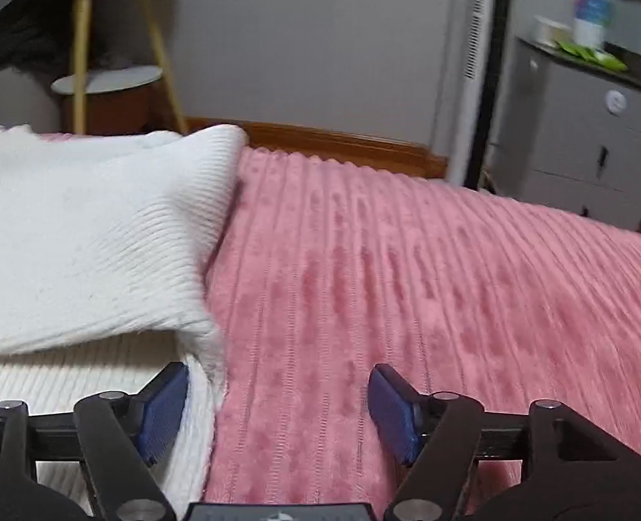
Prompt: How far is the spot at pixel (x=39, y=335) away from the spot at pixel (x=348, y=195), in cm? Leave out the unit.
Response: 16.4

Prompt: the spot at pixel (x=159, y=286) further from lens than the spot at pixel (x=525, y=150)
Answer yes or no.
Response: No

Prompt: Which of the spot at pixel (x=39, y=335) and the spot at pixel (x=488, y=108) is at the greater distance from the camera?
Response: spot at pixel (x=488, y=108)

Prompt: Measure the spot at pixel (x=260, y=4) to the spot at pixel (x=488, y=108), straight line. Report lengths in cm. Leave out the unit.
Response: 84.2

